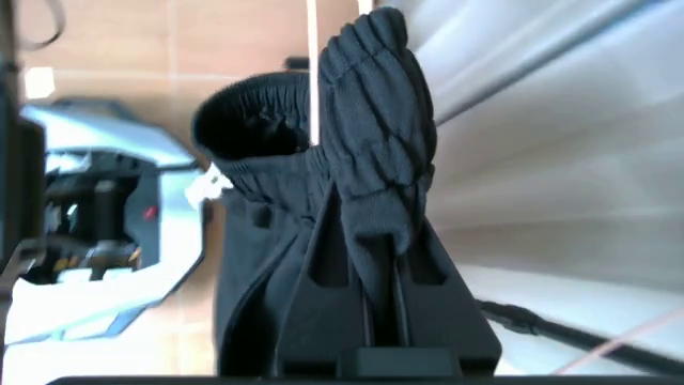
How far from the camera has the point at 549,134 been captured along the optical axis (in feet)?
2.331

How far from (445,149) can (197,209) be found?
28.83 inches

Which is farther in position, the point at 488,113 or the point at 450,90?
the point at 450,90

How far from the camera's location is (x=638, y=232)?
0.529m

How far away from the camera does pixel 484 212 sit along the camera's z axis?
917mm

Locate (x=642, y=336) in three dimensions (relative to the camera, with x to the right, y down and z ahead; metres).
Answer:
(0.449, 0.211, 0.494)

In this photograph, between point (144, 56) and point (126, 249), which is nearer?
point (126, 249)

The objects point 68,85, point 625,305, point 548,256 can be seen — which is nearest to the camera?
point 625,305

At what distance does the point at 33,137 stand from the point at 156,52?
890mm

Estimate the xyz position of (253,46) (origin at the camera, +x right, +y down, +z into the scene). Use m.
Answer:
(-0.306, -0.535, 1.259)

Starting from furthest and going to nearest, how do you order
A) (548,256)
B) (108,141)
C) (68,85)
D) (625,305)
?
(68,85)
(108,141)
(548,256)
(625,305)

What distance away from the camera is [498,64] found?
2.583 ft

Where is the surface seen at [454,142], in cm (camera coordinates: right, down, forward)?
(33.5, -14.2, 98.1)

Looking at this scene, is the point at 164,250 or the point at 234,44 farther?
the point at 234,44

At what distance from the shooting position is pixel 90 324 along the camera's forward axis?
0.887 m

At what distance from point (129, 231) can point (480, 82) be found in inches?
38.24

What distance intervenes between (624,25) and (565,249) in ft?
1.284

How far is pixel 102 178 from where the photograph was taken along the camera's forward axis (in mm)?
917

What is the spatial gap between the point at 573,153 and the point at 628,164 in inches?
4.17

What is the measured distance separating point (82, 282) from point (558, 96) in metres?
1.176

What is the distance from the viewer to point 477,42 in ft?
2.917

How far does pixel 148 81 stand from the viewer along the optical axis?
114.5 cm

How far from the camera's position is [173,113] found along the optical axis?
1.159 meters
